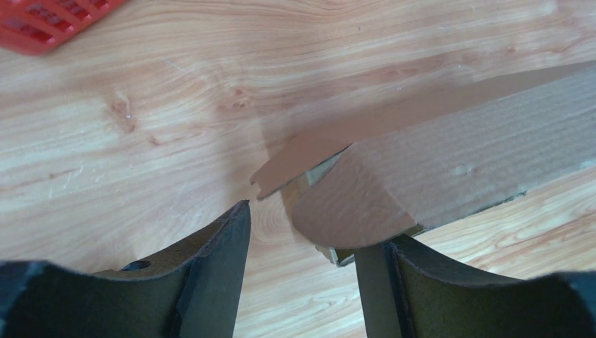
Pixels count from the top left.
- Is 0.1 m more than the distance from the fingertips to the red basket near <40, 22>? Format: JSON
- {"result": false}
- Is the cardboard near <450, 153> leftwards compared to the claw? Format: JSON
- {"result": false}
